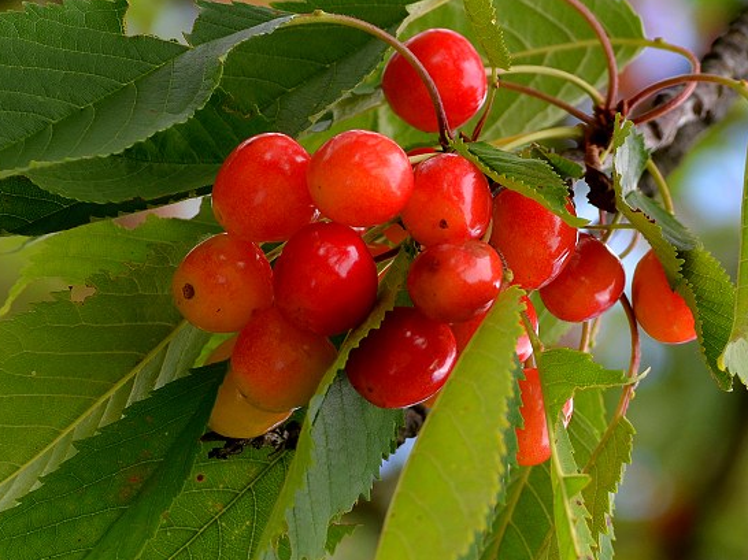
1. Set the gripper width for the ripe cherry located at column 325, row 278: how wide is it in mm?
Around 19 mm across.
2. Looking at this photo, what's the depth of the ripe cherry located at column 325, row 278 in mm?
Looks like 308 mm.
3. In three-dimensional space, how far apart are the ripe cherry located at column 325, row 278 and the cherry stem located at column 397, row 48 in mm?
My estimate is 52 mm.
